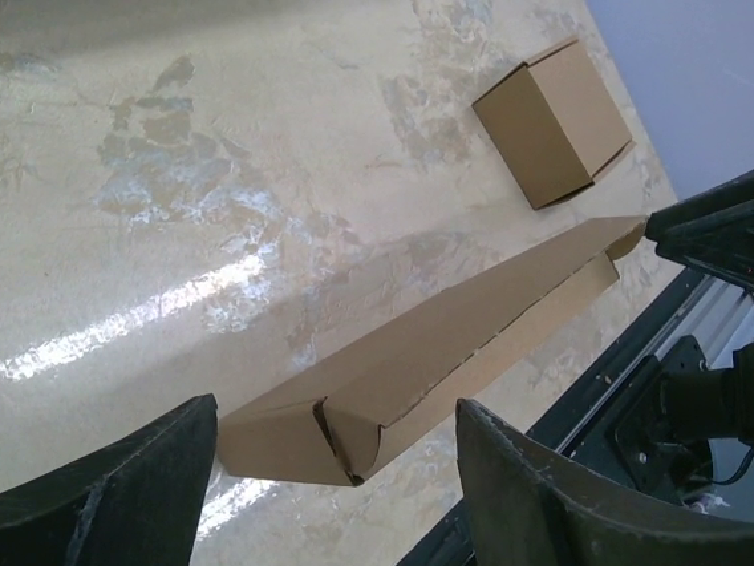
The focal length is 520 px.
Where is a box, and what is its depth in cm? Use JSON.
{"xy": [556, 126], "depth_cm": 41.5}
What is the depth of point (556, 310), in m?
0.215
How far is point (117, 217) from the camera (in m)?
0.274
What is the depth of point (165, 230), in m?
0.287
